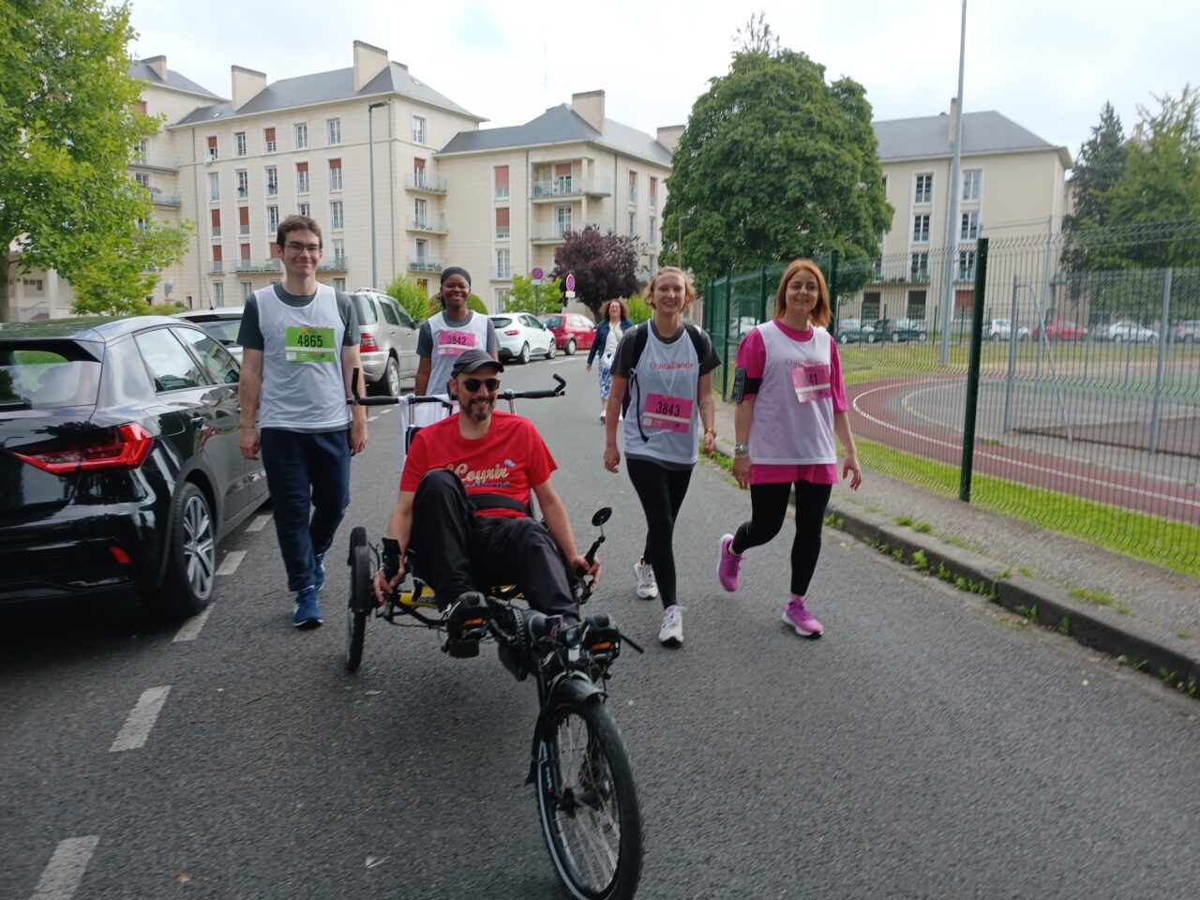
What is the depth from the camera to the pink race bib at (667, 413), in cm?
402.0
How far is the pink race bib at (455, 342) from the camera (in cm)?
530.0
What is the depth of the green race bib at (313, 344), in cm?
399.0
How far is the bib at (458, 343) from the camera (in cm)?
530.0
